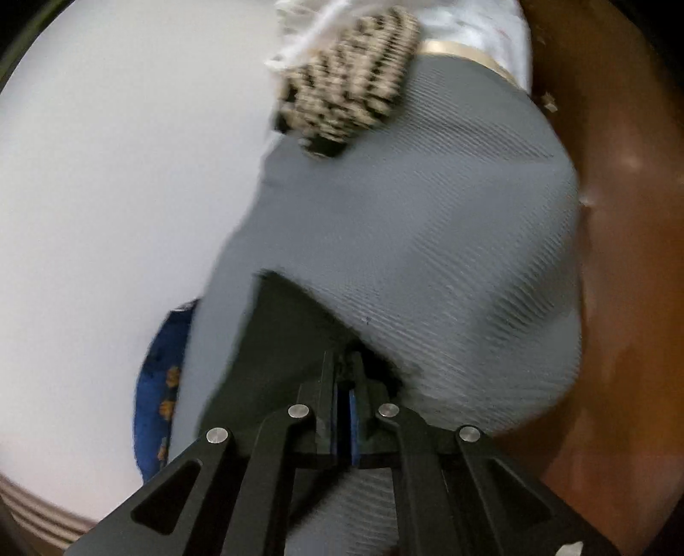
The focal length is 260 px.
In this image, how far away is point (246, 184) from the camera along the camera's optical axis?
0.62m

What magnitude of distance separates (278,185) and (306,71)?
0.26m

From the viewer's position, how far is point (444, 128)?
0.22 meters

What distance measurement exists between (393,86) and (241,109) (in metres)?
0.50

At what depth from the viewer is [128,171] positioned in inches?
17.74

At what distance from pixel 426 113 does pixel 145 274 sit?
70.5cm

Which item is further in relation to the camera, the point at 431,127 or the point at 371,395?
the point at 431,127

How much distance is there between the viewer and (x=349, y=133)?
352 millimetres

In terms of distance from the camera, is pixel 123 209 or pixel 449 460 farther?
pixel 123 209

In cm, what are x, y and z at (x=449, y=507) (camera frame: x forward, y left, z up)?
(3.8, -2.3, -4.5)

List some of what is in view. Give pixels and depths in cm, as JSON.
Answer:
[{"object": "striped black-and-cream knit", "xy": [346, 90], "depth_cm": 27.9}]

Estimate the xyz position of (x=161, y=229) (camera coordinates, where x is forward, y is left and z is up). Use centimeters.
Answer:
(54.7, 45.9, 15.7)

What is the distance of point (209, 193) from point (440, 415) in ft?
2.24

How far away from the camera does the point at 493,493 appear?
0.132 ft

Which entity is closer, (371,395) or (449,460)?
(449,460)

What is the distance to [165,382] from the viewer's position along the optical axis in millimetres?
513

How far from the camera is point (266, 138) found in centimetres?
60.8

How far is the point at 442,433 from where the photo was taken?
68mm
